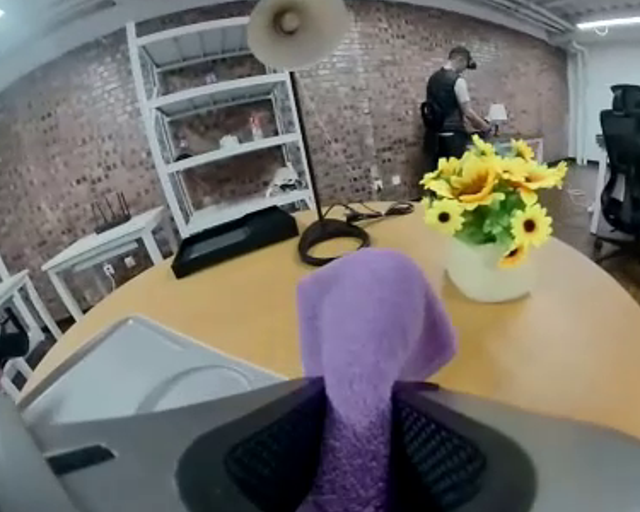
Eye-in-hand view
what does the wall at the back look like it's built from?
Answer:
brick
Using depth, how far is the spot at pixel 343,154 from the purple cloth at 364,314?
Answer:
257.7 centimetres
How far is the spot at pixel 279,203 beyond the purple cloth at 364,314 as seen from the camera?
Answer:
172.1 centimetres
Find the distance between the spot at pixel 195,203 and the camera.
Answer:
223.0 centimetres
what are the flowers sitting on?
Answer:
a rounded, light wood-coloured table
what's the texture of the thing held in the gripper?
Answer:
soft and fuzzy
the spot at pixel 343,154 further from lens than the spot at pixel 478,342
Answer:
Yes
